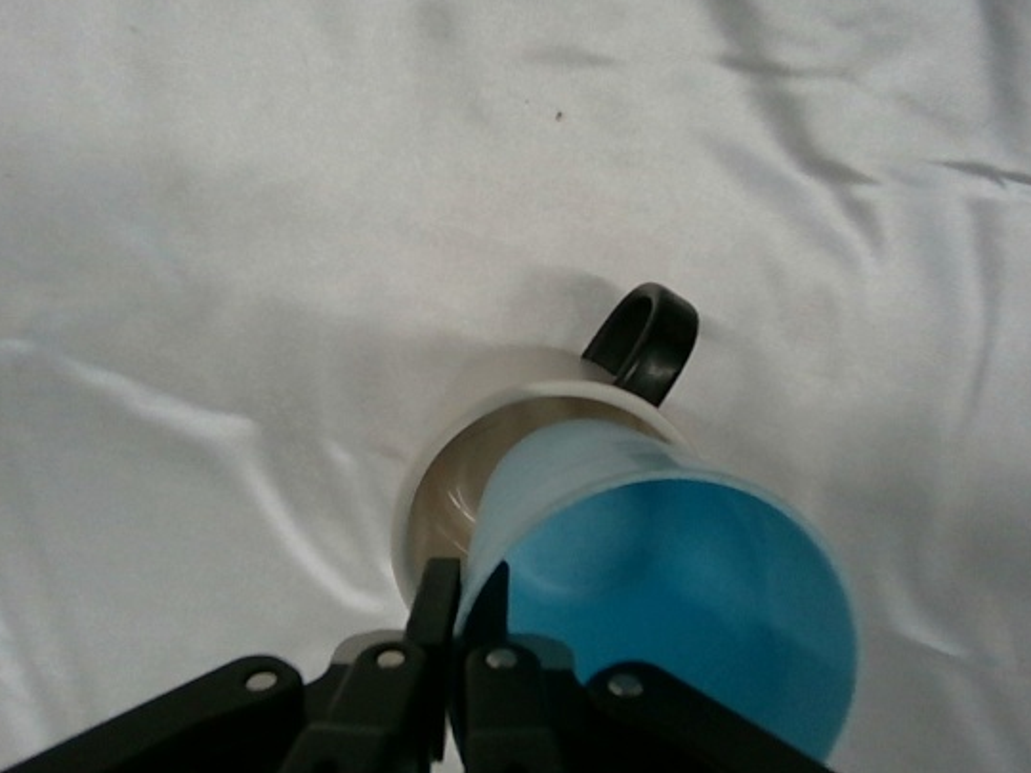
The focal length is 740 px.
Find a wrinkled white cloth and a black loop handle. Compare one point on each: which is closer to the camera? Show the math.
Wrinkled white cloth: pixel (258, 153), depth ≈ 27.2 cm
Black loop handle: pixel (644, 344), depth ≈ 22.5 cm
Comparison: 22.5 < 27.2
Closer: black loop handle
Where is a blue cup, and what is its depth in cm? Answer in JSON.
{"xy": [644, 554], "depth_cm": 21.2}
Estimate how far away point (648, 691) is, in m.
0.11
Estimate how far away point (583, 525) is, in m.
0.21
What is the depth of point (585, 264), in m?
0.28
